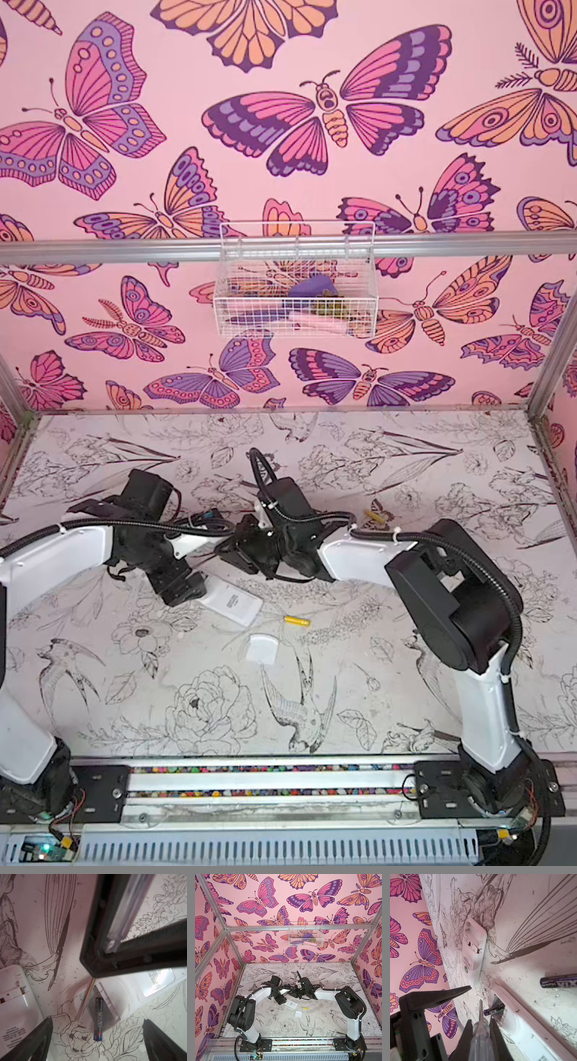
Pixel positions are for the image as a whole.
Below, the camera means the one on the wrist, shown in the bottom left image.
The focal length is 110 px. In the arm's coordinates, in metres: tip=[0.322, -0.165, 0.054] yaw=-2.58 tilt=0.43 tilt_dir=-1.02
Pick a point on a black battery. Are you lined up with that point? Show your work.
Black battery: at (98, 1019)
Spot straight below the gripper: (95, 1010)
Offset right in the image ≈ 0.002 m
Offset up in the image ≈ -0.007 m
Image right, in the arm's axes = (cos(yaw), sin(yaw)) = (cos(-2.58), sin(-2.58)) = (-0.846, -0.533)
Image up, in the arm's axes = (-sin(yaw), cos(yaw)) = (0.533, -0.846)
Move = offset right × image right + offset up × image up = 0.002 × (-0.846, -0.533) + (-0.007) × (0.533, -0.846) = (-0.005, 0.005) m
Target = tip + move = (0.322, -0.165) + (-0.005, 0.005) = (0.317, -0.160) m
Length of the move = √((-0.005)² + 0.005²) = 0.007 m
Lined up (within 0.02 m)? 0.007 < 0.02, so yes
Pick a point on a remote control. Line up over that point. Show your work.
Remote control: at (125, 998)
Spot straight below the gripper: (95, 1010)
Offset right in the image ≈ 0.035 m
Offset up in the image ≈ 0.014 m
Image right, in the arm's axes = (cos(yaw), sin(yaw)) = (cos(-2.58), sin(-2.58)) = (-0.846, -0.533)
Image up, in the arm's axes = (-sin(yaw), cos(yaw)) = (0.533, -0.846)
Move = offset right × image right + offset up × image up = 0.035 × (-0.846, -0.533) + 0.014 × (0.533, -0.846) = (-0.022, -0.030) m
Target = tip + move = (0.322, -0.165) + (-0.022, -0.030) = (0.300, -0.195) m
Length of the move = √((-0.022)² + (-0.030)²) = 0.037 m
Lined up to begin with (within 0.02 m)? 0.037 ≥ 0.02, so no
